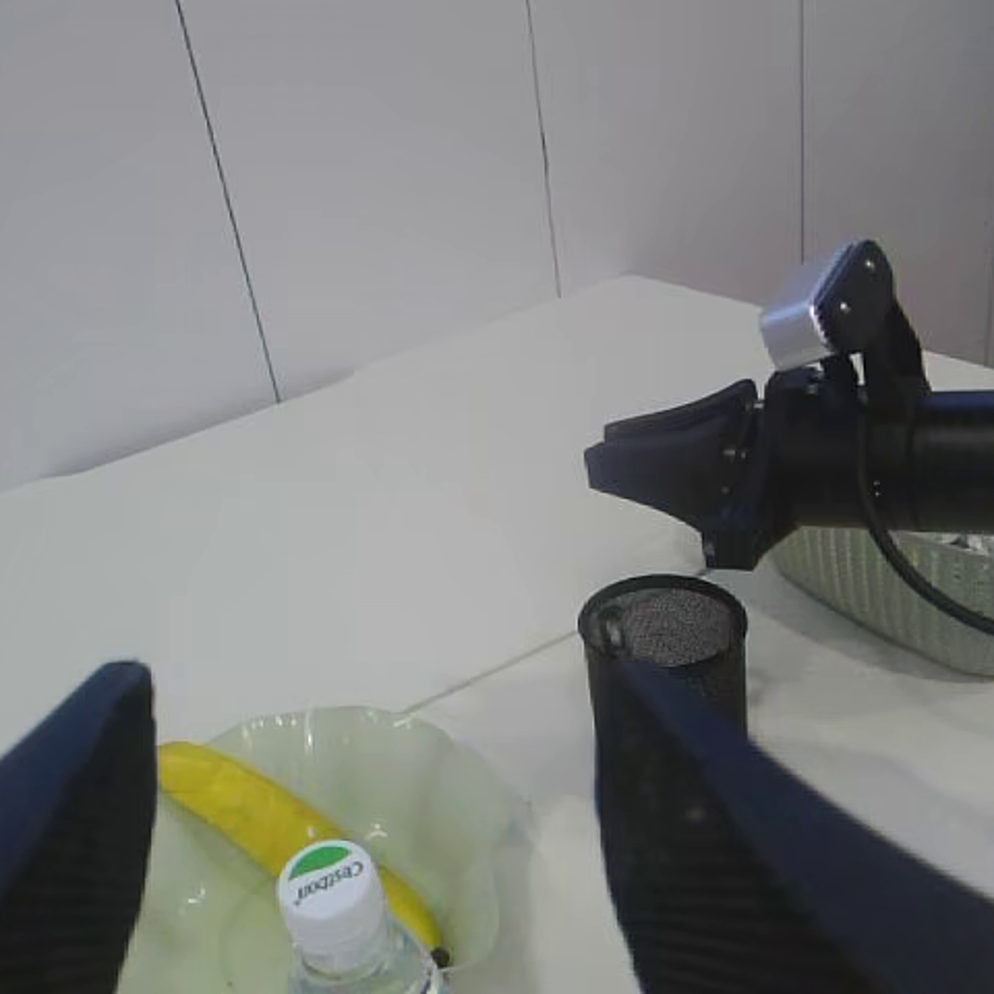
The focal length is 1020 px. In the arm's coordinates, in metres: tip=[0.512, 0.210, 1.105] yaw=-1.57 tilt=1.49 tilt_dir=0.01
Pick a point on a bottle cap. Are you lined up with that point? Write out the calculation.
Bottle cap: at (332, 891)
Spot straight below the gripper: below the picture
Offset right in the picture ≈ -0.037 m
Offset up in the picture ≈ 0.131 m
Picture right, in the arm's axes = (cos(yaw), sin(yaw)) = (cos(-1.57), sin(-1.57)) = (0.001, -1.000)
Picture up, in the arm's axes = (-sin(yaw), cos(yaw)) = (1.000, 0.001)
Move = offset right × picture right + offset up × picture up = -0.037 × (0.001, -1.000) + 0.131 × (1.000, 0.001) = (0.131, 0.037) m
Goal = tip + move = (0.512, 0.210) + (0.131, 0.037) = (0.643, 0.247) m
Length of the move = √(0.131² + 0.037²) = 0.136 m
Lined up (within 0.02 m)? 0.136 ≥ 0.02, so no
